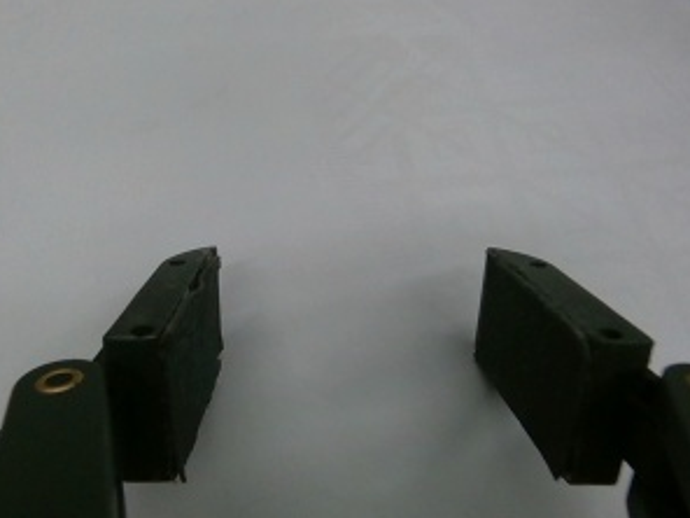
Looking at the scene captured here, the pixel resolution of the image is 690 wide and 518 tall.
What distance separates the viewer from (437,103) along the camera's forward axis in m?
0.154

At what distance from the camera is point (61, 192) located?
0.429ft

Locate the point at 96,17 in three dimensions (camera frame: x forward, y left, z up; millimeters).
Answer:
(168, 86, 84)

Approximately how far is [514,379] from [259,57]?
0.127 meters

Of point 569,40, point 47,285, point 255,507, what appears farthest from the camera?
point 569,40

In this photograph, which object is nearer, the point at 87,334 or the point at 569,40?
the point at 87,334

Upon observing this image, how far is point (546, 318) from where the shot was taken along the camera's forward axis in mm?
74

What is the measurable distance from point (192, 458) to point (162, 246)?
52 mm

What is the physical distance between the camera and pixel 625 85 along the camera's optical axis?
16.1 cm

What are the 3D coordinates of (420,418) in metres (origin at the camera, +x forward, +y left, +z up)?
(0.107, -0.016, -0.033)

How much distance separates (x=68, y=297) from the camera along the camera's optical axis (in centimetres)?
11.6

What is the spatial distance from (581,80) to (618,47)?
0.022m

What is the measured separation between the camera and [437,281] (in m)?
0.124

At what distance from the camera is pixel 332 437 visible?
104mm

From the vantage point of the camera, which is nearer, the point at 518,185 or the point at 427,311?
the point at 427,311

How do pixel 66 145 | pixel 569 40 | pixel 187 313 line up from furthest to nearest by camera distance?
1. pixel 569 40
2. pixel 66 145
3. pixel 187 313

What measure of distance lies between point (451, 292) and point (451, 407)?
0.088 ft

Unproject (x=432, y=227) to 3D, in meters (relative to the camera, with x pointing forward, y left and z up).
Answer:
(0.131, -0.022, 0.008)

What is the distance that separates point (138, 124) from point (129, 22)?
5.0 centimetres

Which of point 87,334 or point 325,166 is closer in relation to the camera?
point 87,334

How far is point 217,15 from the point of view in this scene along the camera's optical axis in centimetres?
17.1

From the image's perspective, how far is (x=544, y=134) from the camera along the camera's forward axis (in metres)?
0.150

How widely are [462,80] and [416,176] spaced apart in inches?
1.64
